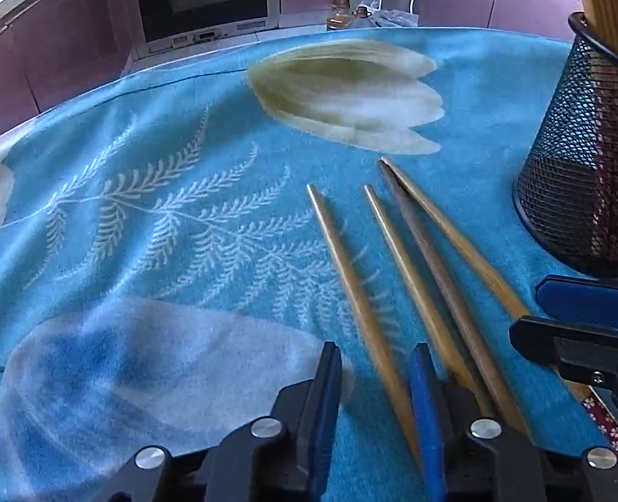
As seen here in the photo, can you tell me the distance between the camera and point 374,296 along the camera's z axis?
14.4 cm

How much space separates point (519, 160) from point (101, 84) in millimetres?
1747

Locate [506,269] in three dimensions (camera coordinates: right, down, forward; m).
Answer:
(0.083, 0.008, 0.148)

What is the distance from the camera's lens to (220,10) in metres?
1.926

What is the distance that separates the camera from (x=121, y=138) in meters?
0.198

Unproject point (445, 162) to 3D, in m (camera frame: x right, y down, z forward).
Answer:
(0.071, -0.048, 0.191)

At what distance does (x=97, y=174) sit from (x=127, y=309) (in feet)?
0.286

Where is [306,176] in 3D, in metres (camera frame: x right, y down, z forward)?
(-0.002, -0.036, 0.186)

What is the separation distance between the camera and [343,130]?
20.8cm

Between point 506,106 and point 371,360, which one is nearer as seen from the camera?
point 371,360

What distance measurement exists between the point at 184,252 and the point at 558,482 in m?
0.153

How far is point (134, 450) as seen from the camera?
110 millimetres

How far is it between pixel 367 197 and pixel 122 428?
0.463 ft

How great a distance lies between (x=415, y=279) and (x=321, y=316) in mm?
39

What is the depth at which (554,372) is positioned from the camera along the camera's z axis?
0.388ft

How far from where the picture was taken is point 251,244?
161 mm

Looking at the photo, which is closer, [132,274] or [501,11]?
[132,274]

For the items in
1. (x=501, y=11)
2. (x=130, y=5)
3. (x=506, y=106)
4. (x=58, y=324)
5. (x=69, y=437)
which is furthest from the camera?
(x=130, y=5)

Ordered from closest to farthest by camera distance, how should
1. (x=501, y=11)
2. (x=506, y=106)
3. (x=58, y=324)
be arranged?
(x=58, y=324) < (x=506, y=106) < (x=501, y=11)

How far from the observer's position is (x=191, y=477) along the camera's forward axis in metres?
0.070

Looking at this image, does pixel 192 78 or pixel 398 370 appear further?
pixel 192 78

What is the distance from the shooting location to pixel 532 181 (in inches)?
6.20

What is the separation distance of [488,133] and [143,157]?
0.647ft
